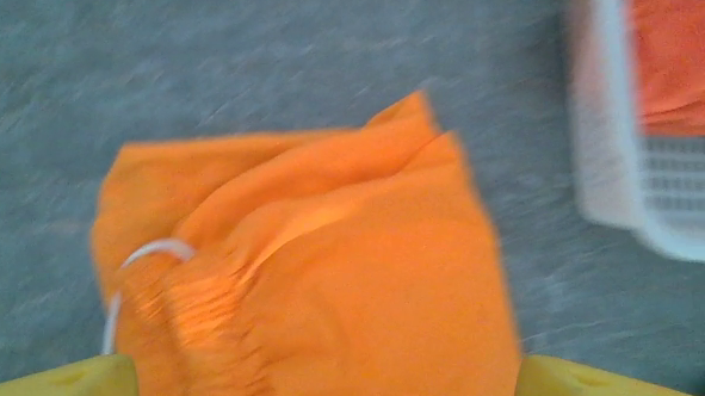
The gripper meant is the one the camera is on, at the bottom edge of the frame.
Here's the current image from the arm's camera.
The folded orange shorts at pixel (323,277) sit 11.4 in from the camera.
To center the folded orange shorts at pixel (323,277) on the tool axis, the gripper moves 0.1 in left and 3.8 in down.
